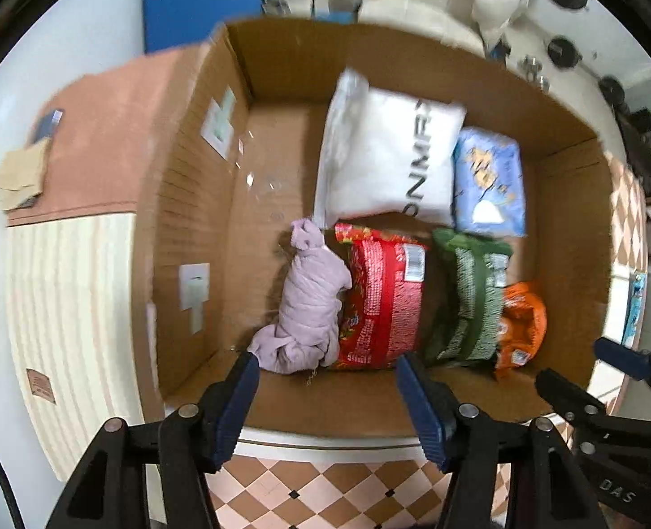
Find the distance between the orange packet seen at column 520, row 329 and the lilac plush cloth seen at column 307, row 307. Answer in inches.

approx. 7.8 inches

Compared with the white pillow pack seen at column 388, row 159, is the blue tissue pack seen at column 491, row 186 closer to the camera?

no

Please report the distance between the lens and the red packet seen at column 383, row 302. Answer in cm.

approx. 19.8 centimetres

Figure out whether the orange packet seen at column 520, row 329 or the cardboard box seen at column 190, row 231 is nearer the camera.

the cardboard box

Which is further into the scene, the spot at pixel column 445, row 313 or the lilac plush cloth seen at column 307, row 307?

the spot at pixel column 445, row 313

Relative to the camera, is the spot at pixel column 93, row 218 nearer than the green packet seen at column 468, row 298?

no

